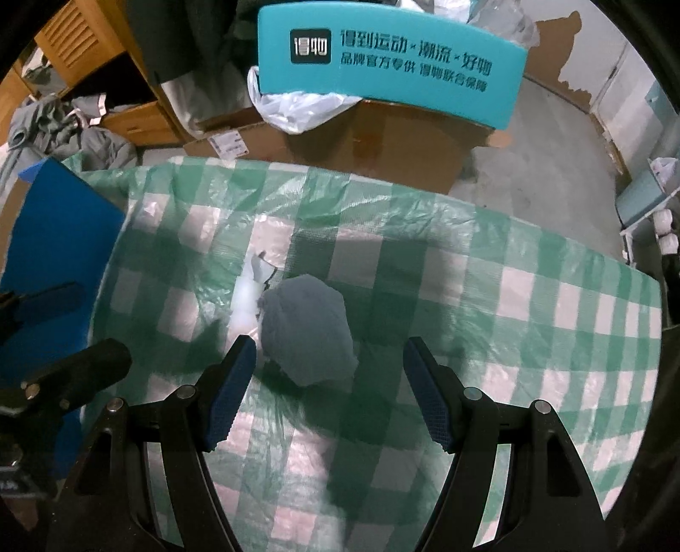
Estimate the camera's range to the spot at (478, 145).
339 mm from the camera.

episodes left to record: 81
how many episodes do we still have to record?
81 episodes

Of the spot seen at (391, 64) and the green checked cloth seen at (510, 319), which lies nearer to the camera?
That would be the green checked cloth.

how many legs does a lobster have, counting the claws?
Ten

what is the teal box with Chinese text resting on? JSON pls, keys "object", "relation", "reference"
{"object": "teal box", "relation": "on", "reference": "brown cardboard box"}

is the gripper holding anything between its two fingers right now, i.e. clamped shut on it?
No, the fingers are open and not clamped on anything.

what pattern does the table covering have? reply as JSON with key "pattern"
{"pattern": "checked"}

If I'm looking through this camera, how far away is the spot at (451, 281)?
Roughly 159 mm.

